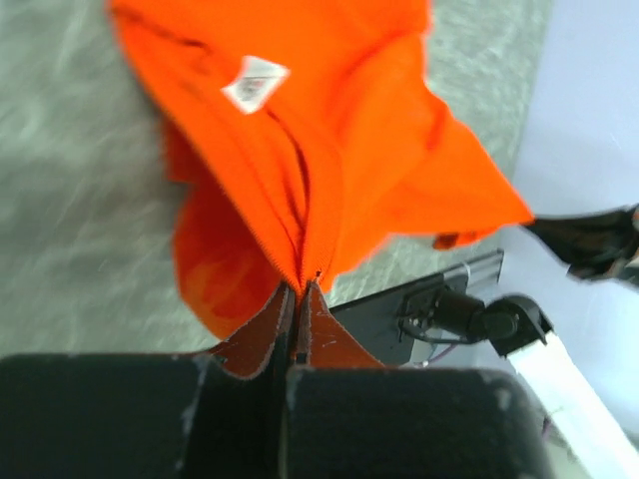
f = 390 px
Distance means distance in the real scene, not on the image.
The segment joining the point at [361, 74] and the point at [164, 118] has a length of 0.142 metres.
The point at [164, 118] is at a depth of 0.238 metres.
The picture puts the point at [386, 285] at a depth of 0.488 metres.
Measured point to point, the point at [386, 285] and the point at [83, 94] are 0.377 metres apart.
